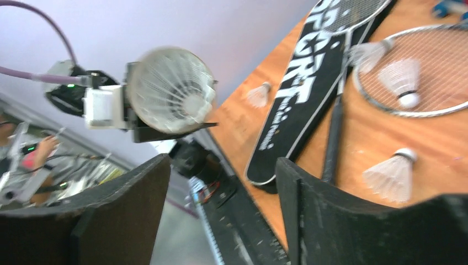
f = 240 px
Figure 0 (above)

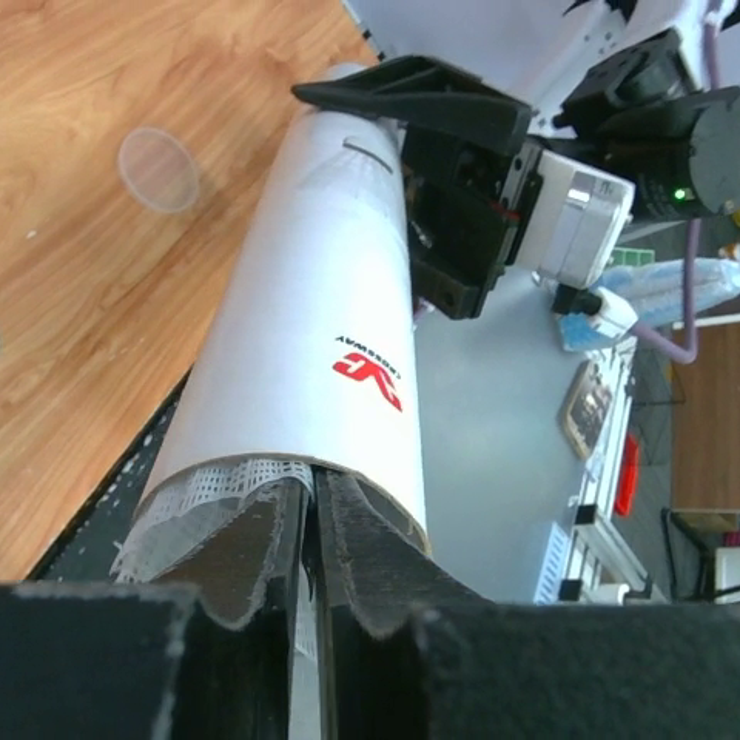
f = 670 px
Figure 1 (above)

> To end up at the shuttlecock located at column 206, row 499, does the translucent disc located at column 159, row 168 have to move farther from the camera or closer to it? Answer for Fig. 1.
closer
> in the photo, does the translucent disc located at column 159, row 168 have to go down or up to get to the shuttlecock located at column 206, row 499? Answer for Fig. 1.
down
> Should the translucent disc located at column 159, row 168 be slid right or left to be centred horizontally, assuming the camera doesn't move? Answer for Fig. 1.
right
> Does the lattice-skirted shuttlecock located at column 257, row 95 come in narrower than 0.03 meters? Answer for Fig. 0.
no
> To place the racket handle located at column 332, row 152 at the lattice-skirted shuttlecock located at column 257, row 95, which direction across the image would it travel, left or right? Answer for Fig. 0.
left
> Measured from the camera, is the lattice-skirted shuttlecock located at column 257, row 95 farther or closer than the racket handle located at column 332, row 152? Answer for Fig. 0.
farther
